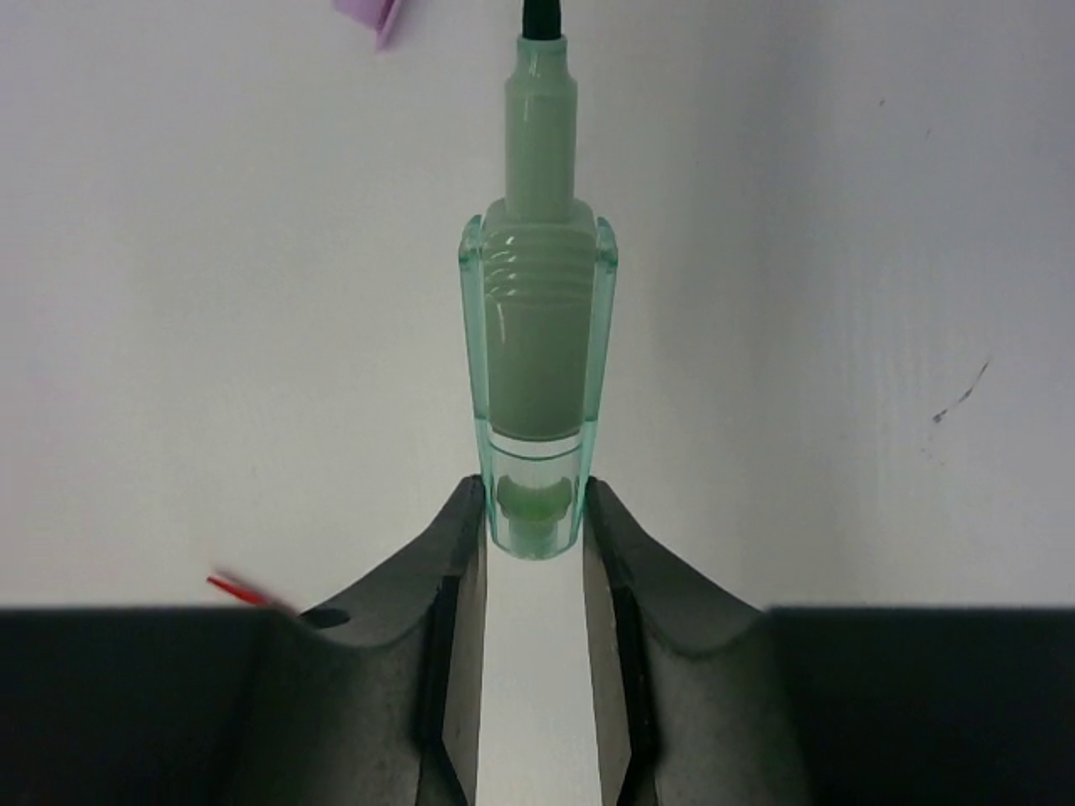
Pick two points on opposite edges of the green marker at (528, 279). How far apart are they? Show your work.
Physical span: about 2.6 cm
Opposite edges: (462, 279), (613, 279)
Span in pixels = 613 - 462 = 151 px
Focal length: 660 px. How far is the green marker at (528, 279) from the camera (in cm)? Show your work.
Distance = focal length * physical span / span in pixels = 660 * 2.6 / 151 = 11.4 cm
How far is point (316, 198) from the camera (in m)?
0.23
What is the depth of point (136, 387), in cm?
26.6
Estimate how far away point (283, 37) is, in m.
0.22
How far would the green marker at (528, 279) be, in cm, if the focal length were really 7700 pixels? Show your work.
Distance = focal length * physical span / span in pixels = 7700 * 2.6 / 151 = 132.6 cm
